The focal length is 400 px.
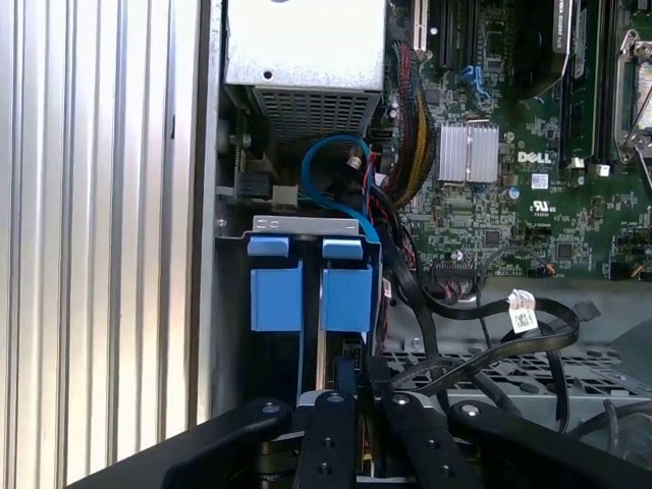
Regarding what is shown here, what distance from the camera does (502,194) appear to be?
1.000 feet

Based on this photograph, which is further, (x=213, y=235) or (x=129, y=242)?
(x=129, y=242)

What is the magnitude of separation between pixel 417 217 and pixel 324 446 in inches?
9.25

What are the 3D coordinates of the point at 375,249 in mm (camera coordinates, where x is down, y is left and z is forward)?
(0, -21, 171)

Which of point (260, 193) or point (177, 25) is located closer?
point (260, 193)

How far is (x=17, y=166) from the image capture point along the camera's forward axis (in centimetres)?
31.6

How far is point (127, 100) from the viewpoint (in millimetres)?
319

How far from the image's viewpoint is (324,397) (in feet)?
0.388

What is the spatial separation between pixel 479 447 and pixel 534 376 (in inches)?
7.73

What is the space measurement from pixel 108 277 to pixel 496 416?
0.310 meters

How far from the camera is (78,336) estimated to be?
1.059 feet

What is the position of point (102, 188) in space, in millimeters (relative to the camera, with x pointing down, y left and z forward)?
(-48, 179, 319)

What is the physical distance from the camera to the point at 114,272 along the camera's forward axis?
32.2 cm

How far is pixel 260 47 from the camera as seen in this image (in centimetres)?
15.7

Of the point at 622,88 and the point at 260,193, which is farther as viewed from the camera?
the point at 622,88

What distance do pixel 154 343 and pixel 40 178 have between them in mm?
160

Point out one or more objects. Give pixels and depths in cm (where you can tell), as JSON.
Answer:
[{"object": "flat black disk wire", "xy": [479, 362]}, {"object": "white tag", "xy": [521, 310], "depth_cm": 19.2}, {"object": "green motherboard", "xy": [508, 153], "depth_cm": 30.4}, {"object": "grey power supply box", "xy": [306, 41], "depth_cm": 15.7}]

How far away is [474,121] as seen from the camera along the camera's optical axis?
0.300 meters
